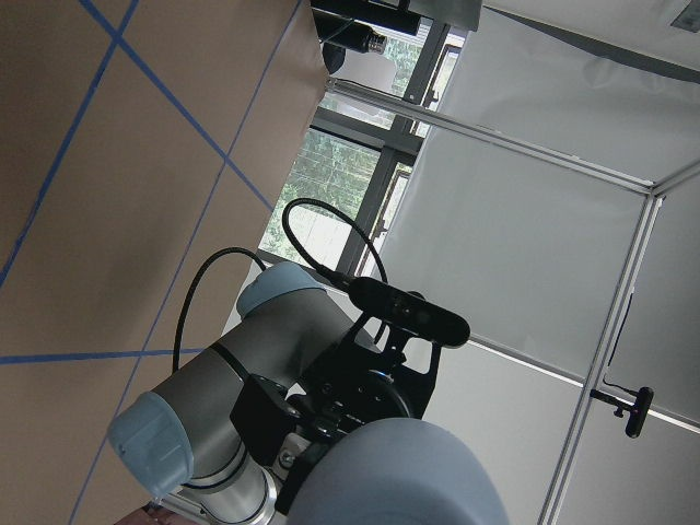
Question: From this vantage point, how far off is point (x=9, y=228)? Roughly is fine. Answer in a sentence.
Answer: It's roughly 0.5 meters from the lens.

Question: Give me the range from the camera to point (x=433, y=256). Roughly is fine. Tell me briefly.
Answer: Maybe 2.6 meters.

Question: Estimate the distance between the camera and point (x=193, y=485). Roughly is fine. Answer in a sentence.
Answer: It's 0.4 meters away.

